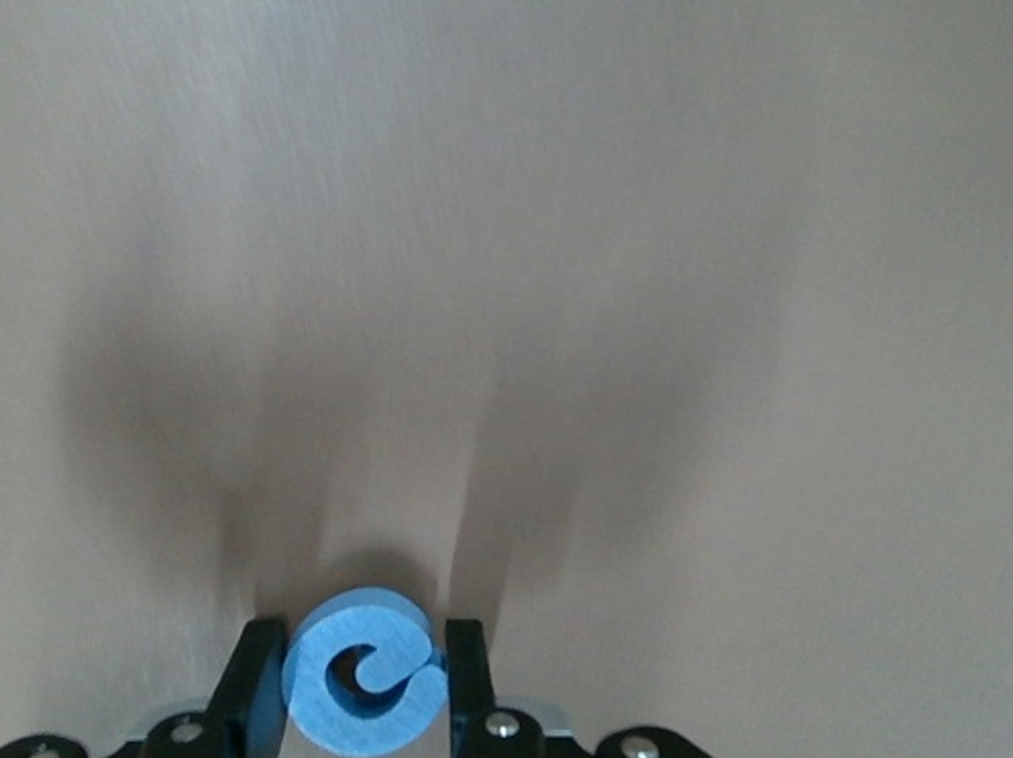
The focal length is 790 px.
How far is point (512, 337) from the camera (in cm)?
15.6
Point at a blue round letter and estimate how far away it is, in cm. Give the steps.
Pixel: (361, 671)
Edge pixels: (335, 595), (388, 752)
Size in pixels = √((388 − 335)² + (752 − 595)²) = 166 px
Physical size ≈ 3.1 cm
Distance = focal length × physical size / size in pixels = 790 × 3.1 / 166 = 14.8 cm
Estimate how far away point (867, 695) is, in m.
0.17
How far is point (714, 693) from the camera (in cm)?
17.0
